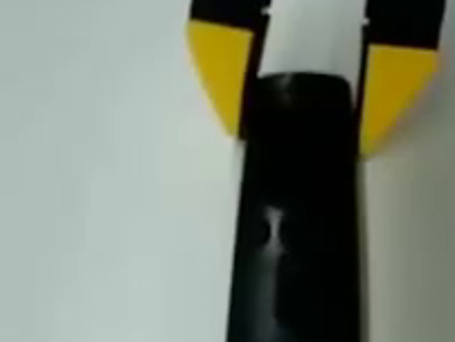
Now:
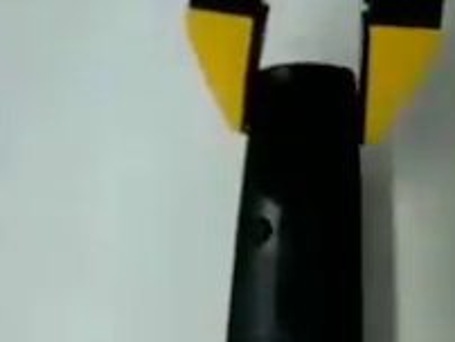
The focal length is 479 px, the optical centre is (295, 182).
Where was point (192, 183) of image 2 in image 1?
out of view
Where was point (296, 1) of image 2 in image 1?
out of view
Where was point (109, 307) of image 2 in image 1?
out of view
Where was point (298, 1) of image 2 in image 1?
out of view
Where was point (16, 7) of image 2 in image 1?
out of view
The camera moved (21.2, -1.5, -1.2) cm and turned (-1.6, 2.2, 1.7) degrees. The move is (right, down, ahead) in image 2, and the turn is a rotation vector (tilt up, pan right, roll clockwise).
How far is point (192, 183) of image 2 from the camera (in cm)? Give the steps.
In image 1: out of view, so can't triangulate
Depth by eye ≈ 19.0 cm
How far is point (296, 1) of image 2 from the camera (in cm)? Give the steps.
In image 1: out of view, so can't triangulate
Depth by eye ≈ 24.5 cm
